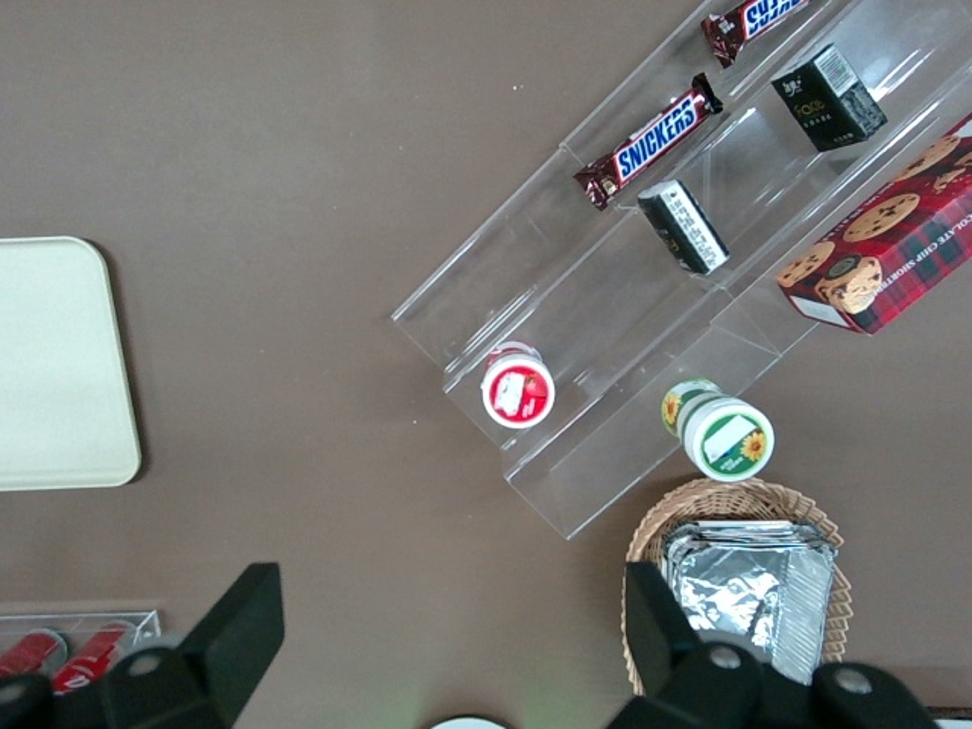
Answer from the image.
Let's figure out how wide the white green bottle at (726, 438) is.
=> 49 mm
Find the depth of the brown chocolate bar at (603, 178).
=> 488 mm
